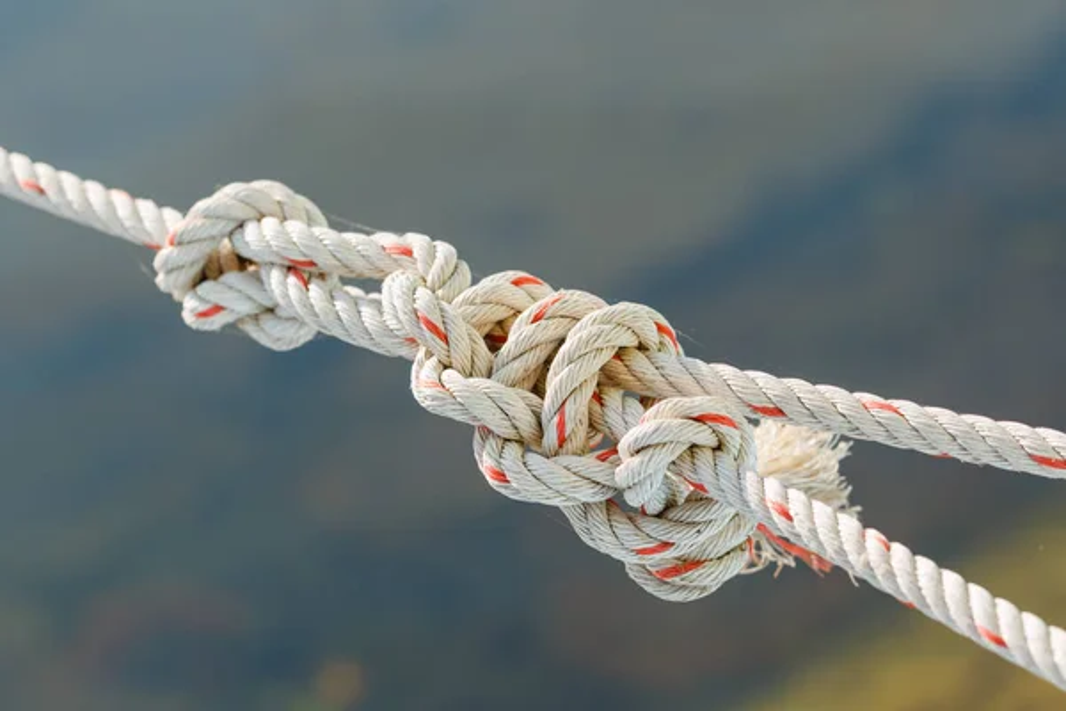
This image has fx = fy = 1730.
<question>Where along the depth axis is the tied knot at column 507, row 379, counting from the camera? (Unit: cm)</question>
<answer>43.4 cm.</answer>
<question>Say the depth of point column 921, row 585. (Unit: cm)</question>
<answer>40.7 cm.</answer>
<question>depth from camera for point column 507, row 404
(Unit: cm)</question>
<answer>42.7 cm.</answer>
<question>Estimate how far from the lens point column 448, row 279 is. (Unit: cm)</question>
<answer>45.5 cm.</answer>
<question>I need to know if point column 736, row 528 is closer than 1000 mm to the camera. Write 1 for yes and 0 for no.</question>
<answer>1</answer>
